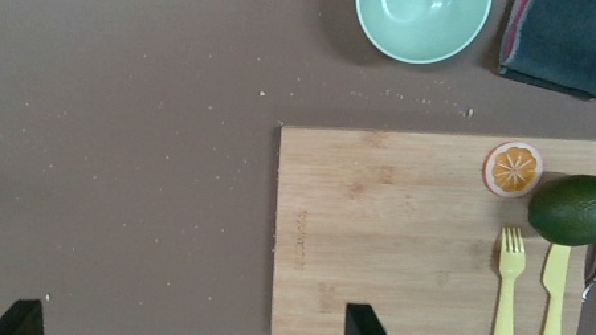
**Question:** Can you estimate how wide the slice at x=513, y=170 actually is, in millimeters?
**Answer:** 58 millimeters or so.

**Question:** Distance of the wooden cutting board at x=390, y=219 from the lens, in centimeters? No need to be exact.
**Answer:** It's about 53 centimeters away.

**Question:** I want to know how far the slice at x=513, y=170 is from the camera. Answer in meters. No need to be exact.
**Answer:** Looks like 0.51 meters.

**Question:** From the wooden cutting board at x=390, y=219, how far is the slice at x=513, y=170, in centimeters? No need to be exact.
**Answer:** About 13 centimeters.

